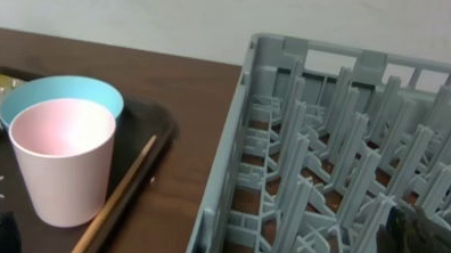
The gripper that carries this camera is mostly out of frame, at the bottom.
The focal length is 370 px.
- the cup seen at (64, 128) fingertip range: 235 mm
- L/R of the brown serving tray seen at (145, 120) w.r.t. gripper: left
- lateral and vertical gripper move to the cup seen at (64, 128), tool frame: left 108 mm; down 72 mm
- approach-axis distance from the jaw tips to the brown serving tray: 315 mm
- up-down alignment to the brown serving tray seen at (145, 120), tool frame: down 124 mm
